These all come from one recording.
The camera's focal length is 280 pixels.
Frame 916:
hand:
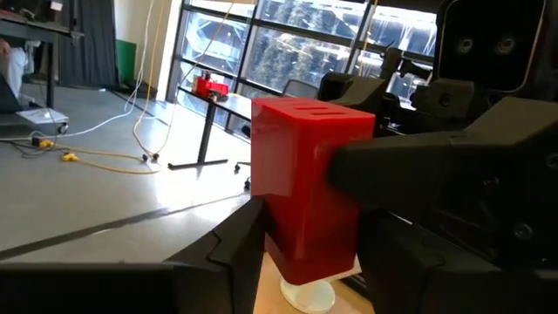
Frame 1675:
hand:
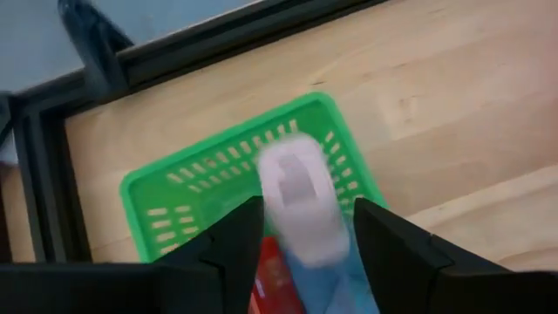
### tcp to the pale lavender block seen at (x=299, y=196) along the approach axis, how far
0.029 m

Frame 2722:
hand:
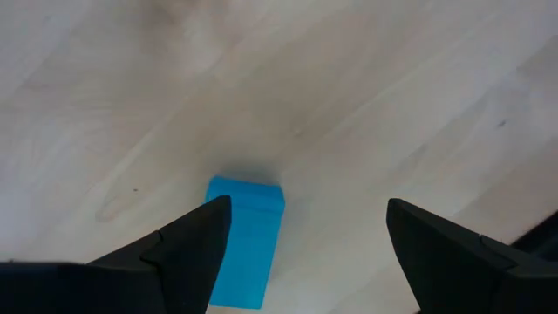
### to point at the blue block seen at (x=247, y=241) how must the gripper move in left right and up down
left: 0.025 m; down: 0.020 m

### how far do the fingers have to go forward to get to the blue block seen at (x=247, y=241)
0.006 m

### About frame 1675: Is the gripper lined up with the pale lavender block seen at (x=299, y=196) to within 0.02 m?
yes

